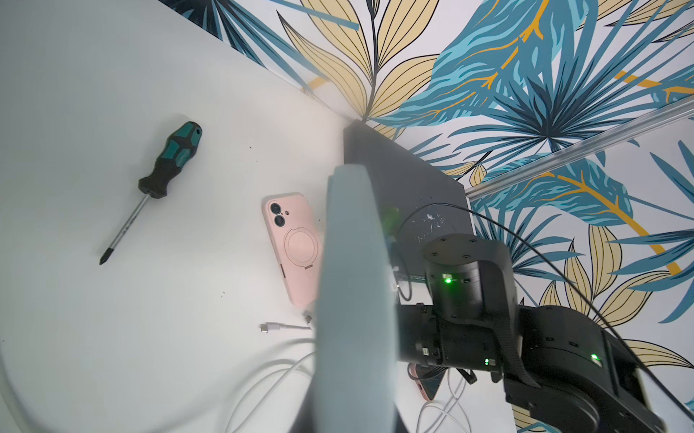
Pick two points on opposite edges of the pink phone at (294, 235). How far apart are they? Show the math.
True size ≈ 15.3 cm
Edges: (282, 195), (314, 301)
Size in pixels = √((314 − 282)² + (301 − 195)²) = 111 px
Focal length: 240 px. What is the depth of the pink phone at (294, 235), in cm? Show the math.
Depth = focal length × true size / size in pixels = 240 × 15.3 / 111 = 33.1 cm
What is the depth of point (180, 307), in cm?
25.6
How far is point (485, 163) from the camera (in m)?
0.751
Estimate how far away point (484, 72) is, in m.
0.480
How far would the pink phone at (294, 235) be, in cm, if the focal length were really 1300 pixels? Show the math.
Depth = focal length × true size / size in pixels = 1300 × 15.3 / 111 = 179.2 cm
